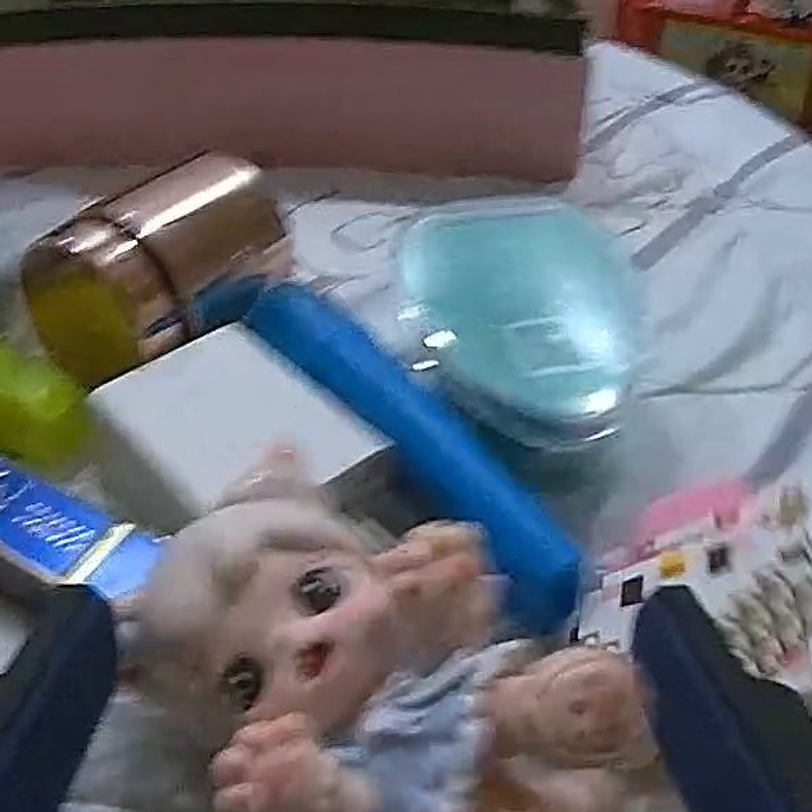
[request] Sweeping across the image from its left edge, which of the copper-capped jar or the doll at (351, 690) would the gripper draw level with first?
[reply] The copper-capped jar
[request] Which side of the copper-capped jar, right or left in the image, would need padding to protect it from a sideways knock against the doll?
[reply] Right
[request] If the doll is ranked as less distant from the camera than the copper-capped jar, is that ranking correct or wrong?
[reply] Correct
